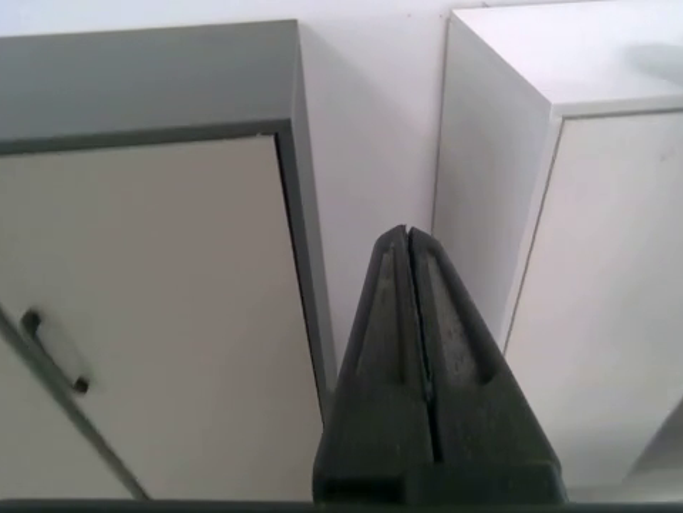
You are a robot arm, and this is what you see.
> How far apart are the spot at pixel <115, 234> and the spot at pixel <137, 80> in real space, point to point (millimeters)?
133
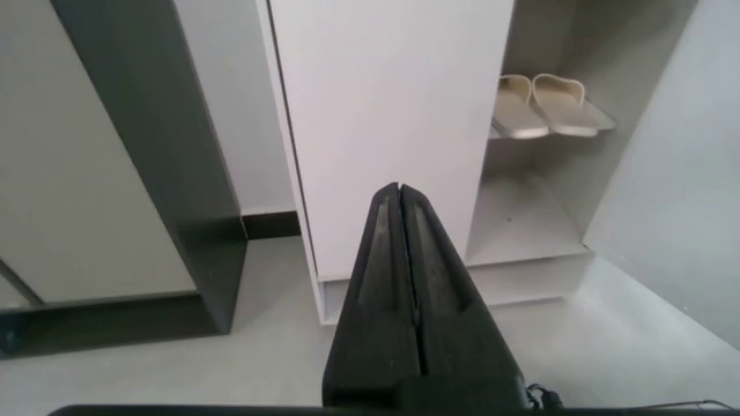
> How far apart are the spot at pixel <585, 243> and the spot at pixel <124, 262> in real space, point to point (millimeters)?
718
